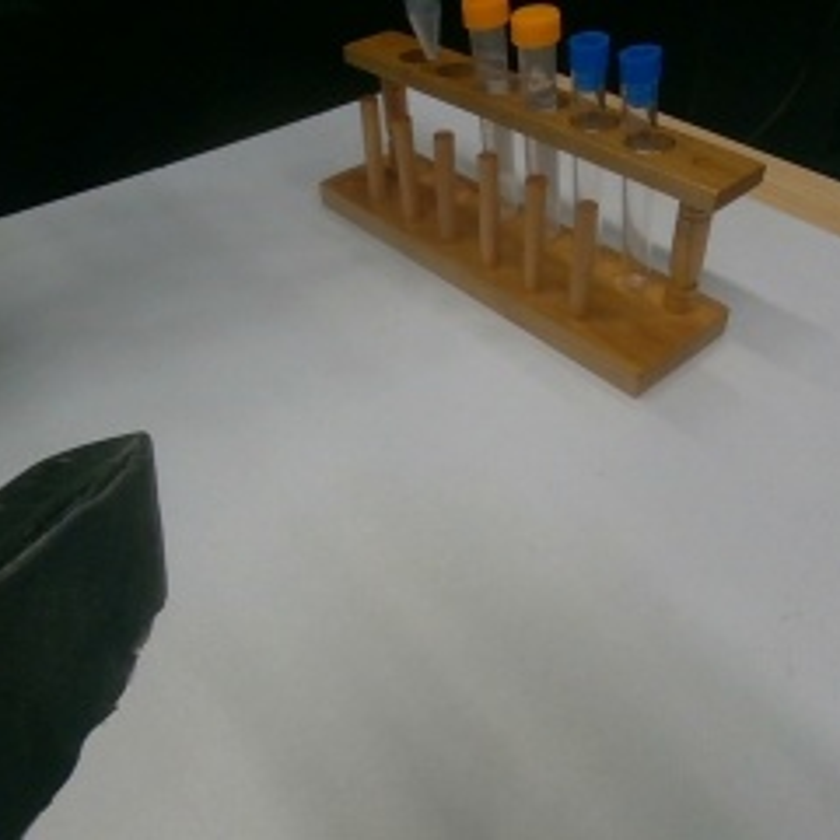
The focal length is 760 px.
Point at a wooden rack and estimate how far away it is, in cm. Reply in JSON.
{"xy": [544, 274], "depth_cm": 37.5}
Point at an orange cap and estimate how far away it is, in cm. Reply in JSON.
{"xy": [530, 40], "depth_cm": 32.3}
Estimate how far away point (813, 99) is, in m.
1.42
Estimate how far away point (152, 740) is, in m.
0.23
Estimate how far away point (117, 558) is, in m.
0.08
